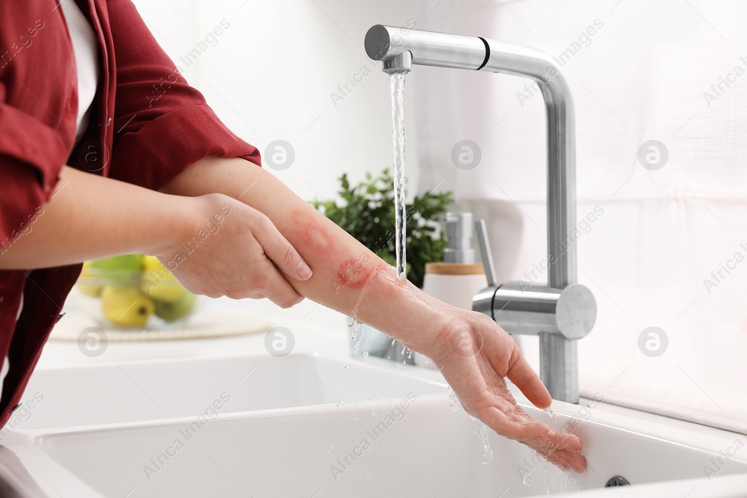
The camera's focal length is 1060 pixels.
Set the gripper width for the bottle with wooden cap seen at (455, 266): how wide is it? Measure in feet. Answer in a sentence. The breadth of the bottle with wooden cap seen at (455, 266) is about 0.3 ft.
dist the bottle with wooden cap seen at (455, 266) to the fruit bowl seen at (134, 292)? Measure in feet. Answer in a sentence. The 3D distance between the bottle with wooden cap seen at (455, 266) and the fruit bowl seen at (134, 292) comes to 2.4 ft.
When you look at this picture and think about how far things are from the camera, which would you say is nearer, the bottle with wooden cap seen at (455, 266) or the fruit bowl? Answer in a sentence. Of the bottle with wooden cap seen at (455, 266) and the fruit bowl, the camera is closer to the bottle with wooden cap.
